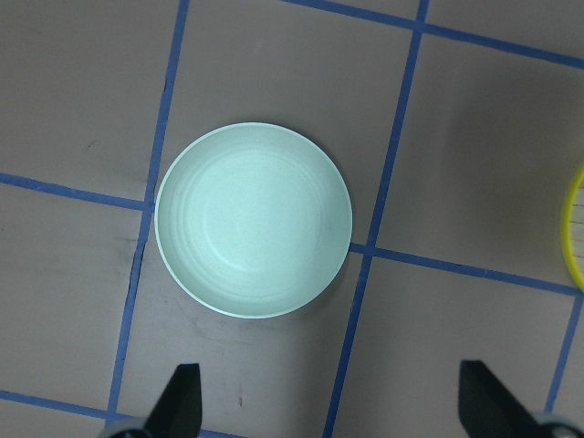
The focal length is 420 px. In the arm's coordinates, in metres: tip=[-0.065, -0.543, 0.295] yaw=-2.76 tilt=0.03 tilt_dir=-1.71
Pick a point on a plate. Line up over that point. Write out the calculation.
Plate: pixel (254, 216)
Where the gripper would land: (302, 251)
Error right in the image ≈ -0.052 m
Error up in the image ≈ 0.038 m
Image right, in the arm's axes = (cos(yaw), sin(yaw)) = (cos(-2.76), sin(-2.76)) = (-0.928, -0.372)
Image up, in the arm's axes = (-sin(yaw), cos(yaw)) = (0.372, -0.928)
Move = error right × image right + error up × image up = -0.052 × (-0.928, -0.372) + 0.038 × (0.372, -0.928) = (0.062, -0.016) m
New position = tip + move = (-0.065, -0.543) + (0.062, -0.016) = (-0.003, -0.559) m
Length of the move = √(0.062² + (-0.016)²) = 0.064 m
Lined up already (within 0.02 m)? 0.064 ≥ 0.02, so no
